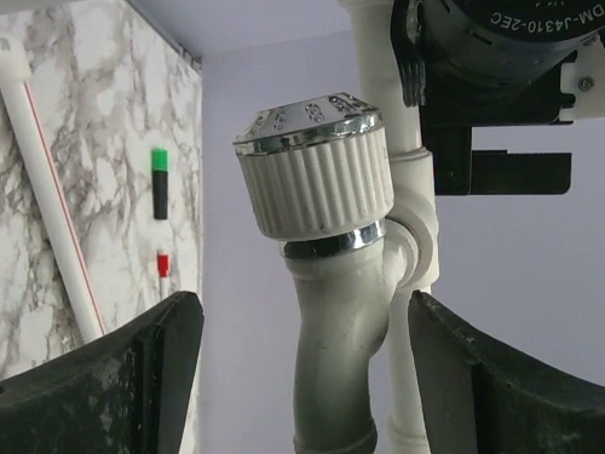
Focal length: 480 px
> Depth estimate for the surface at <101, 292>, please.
~22.9 inches
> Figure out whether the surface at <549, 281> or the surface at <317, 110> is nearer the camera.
the surface at <317, 110>
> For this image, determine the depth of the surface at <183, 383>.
~5.0 inches
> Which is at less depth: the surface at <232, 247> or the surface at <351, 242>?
the surface at <351, 242>
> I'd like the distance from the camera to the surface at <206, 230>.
~33.9 inches
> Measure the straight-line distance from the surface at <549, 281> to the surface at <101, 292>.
~24.5 inches
